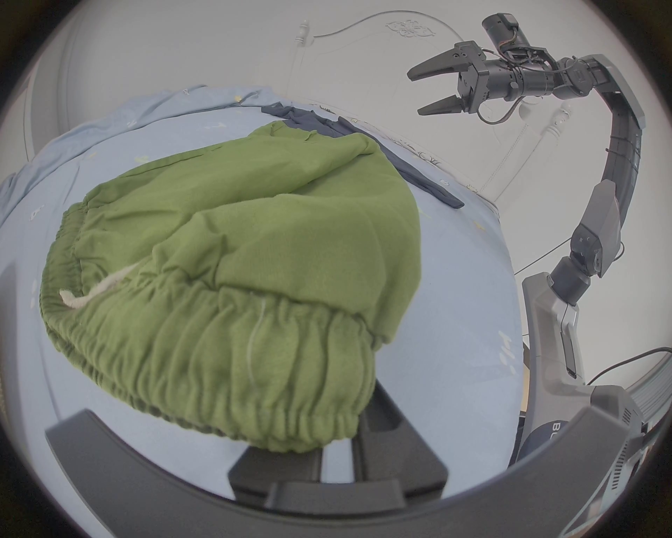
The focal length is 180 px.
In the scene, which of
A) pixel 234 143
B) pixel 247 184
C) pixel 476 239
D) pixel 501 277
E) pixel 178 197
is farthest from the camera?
pixel 476 239

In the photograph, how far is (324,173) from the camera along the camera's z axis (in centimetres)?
20.1

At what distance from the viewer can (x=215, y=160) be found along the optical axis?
0.544 feet

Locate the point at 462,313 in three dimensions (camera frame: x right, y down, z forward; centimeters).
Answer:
(12.8, 4.5, 15.7)

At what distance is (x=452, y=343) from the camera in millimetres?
131

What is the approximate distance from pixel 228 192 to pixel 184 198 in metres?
0.029

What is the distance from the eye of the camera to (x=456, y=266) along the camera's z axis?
0.207 metres

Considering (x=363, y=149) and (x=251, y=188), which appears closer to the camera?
(x=251, y=188)

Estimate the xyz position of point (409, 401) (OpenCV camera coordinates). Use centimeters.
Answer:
(4.6, 8.4, 9.4)

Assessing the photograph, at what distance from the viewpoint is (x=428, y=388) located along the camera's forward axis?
10.2 centimetres

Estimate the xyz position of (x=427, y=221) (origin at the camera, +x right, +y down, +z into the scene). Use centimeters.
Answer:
(14.2, -7.3, 25.8)

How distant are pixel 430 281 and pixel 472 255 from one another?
14.6cm

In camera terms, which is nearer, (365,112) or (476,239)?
(476,239)

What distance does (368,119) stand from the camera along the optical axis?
726 mm

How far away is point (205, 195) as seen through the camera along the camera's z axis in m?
0.092

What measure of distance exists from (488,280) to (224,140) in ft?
1.621

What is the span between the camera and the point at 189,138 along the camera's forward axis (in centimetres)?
23.3

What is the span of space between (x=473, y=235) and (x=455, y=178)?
489mm

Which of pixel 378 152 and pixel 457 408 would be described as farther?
pixel 378 152

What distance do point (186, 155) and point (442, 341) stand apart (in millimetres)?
352

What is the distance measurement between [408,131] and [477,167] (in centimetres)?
33.1

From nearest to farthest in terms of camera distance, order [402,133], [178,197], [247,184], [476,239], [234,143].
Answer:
[178,197] < [247,184] < [234,143] < [476,239] < [402,133]

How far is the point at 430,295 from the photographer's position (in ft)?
0.520
